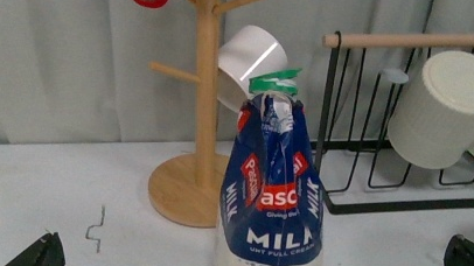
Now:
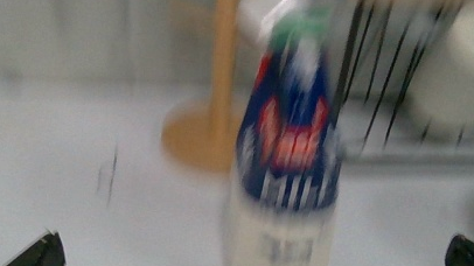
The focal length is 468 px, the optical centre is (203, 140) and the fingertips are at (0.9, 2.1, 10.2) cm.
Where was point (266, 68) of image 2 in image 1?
[244, 127]
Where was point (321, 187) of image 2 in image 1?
[304, 240]
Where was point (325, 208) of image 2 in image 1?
[309, 261]
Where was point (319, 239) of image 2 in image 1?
out of view
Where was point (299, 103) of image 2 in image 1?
[276, 161]
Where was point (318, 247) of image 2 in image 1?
out of view
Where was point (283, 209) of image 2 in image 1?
[268, 263]
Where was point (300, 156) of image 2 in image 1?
[281, 212]
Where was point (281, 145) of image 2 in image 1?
[262, 201]
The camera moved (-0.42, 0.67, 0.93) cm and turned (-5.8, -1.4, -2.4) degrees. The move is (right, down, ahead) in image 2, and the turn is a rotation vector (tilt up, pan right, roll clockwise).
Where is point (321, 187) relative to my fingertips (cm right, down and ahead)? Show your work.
Match in image 1: (304, 240)
Lens distortion: small, but the point shifts too little to triangulate reliably
Depth ≈ 27.0 cm
Right of the camera = (x - centre x) * depth / focal length = (321 - 203) * 27.0 / 468 = 6.8 cm
Down from the camera = (y - centre y) * depth / focal length = (187 - 140) * 27.0 / 468 = 2.7 cm
Offset = (right, down, depth) - fingertips = (6.8, 2.7, 27.0) - (0.9, 2.1, 10.2) = (5.9, 0.6, 16.8) cm
Would closing now pinch that exact spot? no
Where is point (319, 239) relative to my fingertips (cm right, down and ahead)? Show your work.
Match in image 1: out of view, so can't triangulate
Depth ≈ 30.4 cm
Right of the camera = (x - centre x) * depth / focal length = (319 - 203) * 30.4 / 468 = 7.5 cm
Down from the camera = (y - centre y) * depth / focal length = (239 - 140) * 30.4 / 468 = 6.4 cm
Offset = (right, down, depth) - fingertips = (7.5, 6.4, 30.4) - (0.9, 2.1, 10.2) = (6.6, 4.3, 20.2) cm
Would closing now pinch that exact spot? no
